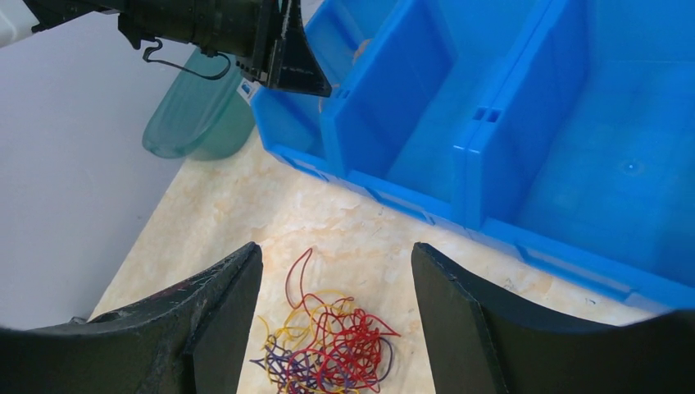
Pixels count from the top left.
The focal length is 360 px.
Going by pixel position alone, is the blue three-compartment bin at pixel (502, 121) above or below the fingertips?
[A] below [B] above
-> B
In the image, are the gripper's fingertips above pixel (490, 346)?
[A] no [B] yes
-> B
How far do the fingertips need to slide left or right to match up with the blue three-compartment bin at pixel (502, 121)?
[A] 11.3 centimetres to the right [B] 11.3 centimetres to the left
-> A
